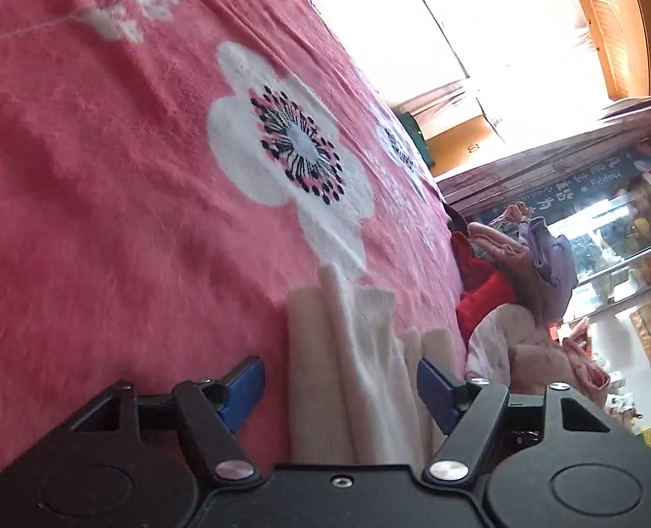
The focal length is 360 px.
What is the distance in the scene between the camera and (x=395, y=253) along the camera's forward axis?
36.8 cm

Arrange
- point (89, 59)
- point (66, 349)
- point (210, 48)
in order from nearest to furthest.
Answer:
1. point (66, 349)
2. point (89, 59)
3. point (210, 48)

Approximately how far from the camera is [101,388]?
0.090m

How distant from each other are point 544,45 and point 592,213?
1.890 m

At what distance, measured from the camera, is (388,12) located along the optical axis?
250.0 cm

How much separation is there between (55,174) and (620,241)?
86.14 inches

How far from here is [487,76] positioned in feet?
8.940

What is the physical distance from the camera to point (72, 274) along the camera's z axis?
0.095 metres

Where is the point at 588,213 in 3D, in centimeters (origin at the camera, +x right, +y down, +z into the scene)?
(152.6, -31.8, 168.8)

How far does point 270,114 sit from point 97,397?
233mm

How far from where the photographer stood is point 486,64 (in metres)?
2.663

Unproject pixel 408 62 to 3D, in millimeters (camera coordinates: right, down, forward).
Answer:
(712, -1790, 2784)

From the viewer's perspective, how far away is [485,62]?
2.654 meters

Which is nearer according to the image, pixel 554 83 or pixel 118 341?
pixel 118 341

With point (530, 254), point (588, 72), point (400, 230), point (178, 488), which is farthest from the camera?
point (588, 72)

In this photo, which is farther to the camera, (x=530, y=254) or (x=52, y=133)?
(x=530, y=254)

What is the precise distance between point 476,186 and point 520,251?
1.591 meters

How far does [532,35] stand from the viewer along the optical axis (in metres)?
2.364

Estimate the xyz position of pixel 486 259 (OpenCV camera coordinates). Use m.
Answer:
(0.315, -0.010, 0.662)

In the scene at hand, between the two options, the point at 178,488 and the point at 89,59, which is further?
the point at 89,59

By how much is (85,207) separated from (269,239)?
0.348 ft

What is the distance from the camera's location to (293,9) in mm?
445

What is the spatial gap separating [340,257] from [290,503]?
0.216 meters
